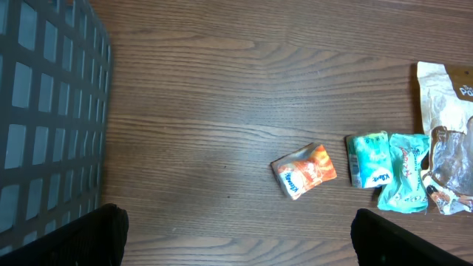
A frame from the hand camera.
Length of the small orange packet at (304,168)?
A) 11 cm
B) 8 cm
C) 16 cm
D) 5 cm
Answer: B
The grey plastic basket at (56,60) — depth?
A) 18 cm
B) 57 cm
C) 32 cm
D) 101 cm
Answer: A
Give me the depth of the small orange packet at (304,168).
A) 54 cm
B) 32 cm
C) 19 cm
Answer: B
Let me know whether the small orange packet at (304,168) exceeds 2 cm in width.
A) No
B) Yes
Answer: B
